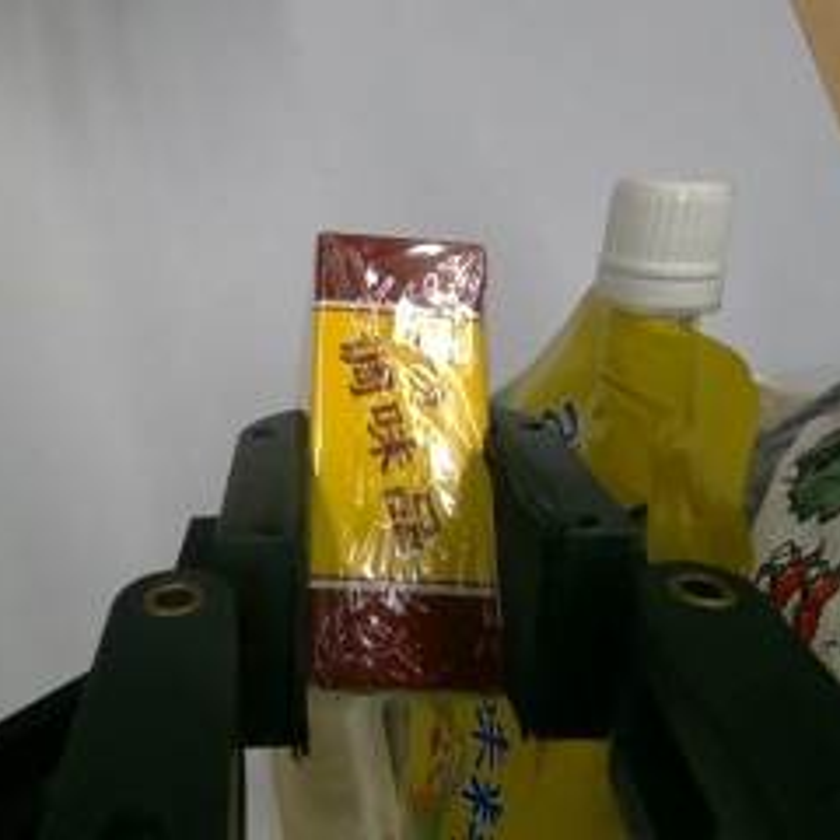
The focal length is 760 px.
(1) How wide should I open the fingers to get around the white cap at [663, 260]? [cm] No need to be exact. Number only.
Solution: 2
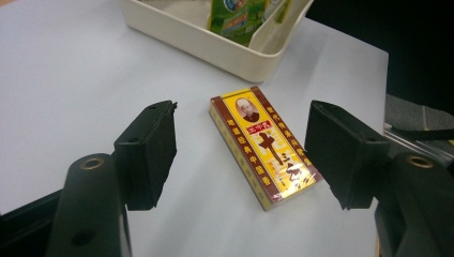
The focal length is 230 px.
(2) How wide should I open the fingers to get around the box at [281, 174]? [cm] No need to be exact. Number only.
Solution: 6
